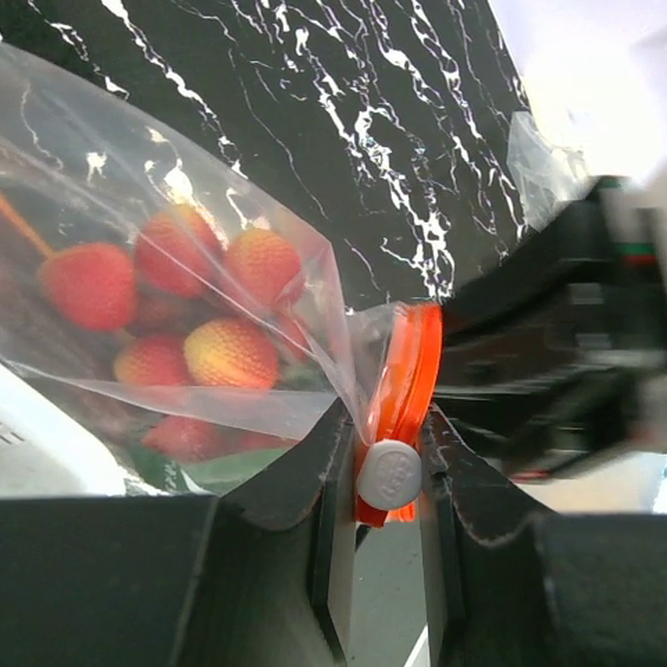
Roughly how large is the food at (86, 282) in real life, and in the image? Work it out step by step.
Actual size ≈ 4.9 cm
Endpoints: (84, 243), (90, 330)
Size in pixels = √((90 - 84)² + (330 - 243)²) = 87 px
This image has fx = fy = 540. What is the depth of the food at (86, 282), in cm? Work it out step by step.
Distance = focal length · actual size / size in pixels = 540 · 4.9 / 87 = 30.4 cm
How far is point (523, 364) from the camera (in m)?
0.154
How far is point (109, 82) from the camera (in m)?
0.311
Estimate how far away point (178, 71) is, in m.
0.340
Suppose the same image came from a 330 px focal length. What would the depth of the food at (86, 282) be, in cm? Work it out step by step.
Distance = focal length · actual size / size in pixels = 330 · 4.9 / 87 = 18.6 cm
